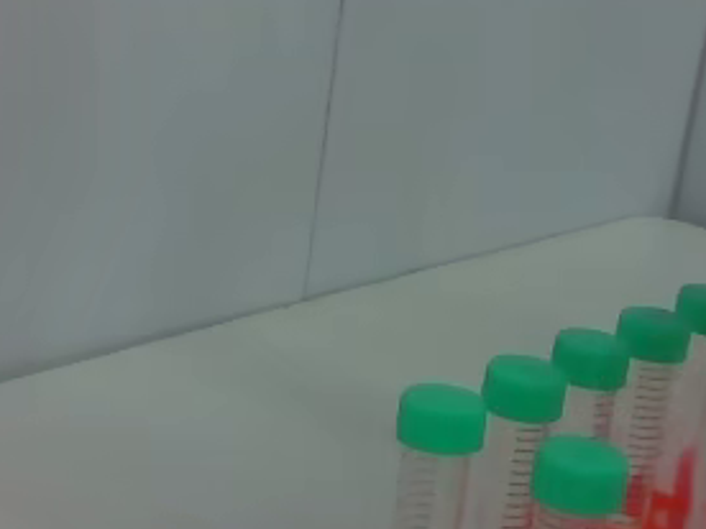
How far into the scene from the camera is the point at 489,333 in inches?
30.43

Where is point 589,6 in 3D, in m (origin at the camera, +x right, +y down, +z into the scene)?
(0.135, -0.148, 0.906)

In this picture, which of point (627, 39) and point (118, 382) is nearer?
point (118, 382)

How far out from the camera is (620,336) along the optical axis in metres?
0.445

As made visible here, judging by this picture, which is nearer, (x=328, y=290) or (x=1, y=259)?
(x=1, y=259)

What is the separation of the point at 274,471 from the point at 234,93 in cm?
19.3

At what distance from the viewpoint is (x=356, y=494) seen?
1.907 ft

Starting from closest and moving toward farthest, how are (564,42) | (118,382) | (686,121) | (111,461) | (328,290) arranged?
(111,461)
(118,382)
(328,290)
(564,42)
(686,121)

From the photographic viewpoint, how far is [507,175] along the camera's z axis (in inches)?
35.23

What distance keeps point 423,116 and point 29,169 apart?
0.846ft

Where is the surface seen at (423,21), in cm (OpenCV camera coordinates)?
(3.5, -12.3, 79.1)

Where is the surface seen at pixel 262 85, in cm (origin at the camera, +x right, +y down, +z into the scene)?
(-4.2, -8.2, 71.2)

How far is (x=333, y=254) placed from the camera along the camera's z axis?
2.597 ft

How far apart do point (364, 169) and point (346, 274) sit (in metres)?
0.056

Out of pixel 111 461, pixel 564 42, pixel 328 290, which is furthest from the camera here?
pixel 564 42

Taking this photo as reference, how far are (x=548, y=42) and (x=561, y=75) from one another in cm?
2.7

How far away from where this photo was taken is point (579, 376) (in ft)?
1.358

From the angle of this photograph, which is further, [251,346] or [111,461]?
[251,346]

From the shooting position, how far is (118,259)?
2.212 ft

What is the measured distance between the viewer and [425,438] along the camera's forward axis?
1.178 ft

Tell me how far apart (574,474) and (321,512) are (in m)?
0.238

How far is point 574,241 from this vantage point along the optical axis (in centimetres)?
95.6

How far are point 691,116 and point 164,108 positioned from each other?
48.0 cm
